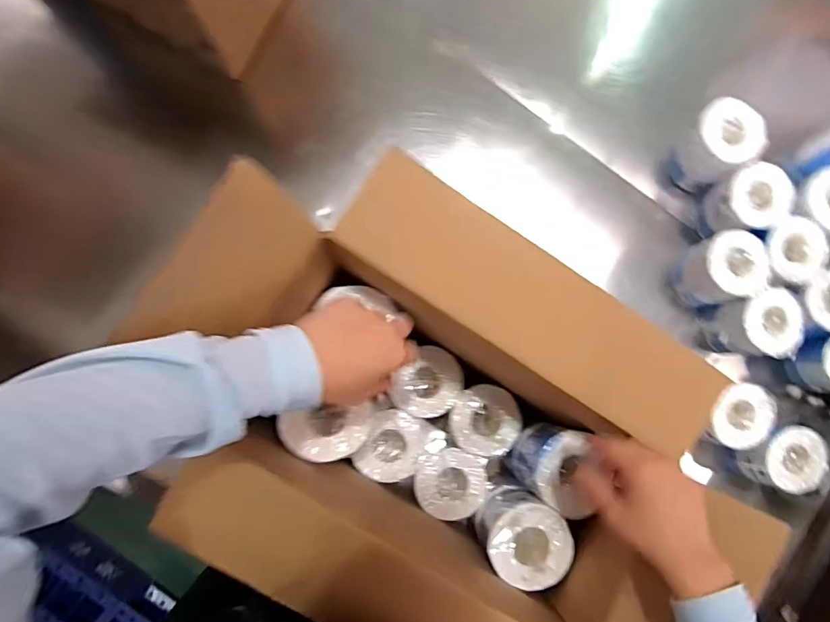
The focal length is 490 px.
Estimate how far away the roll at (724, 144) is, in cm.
76.0
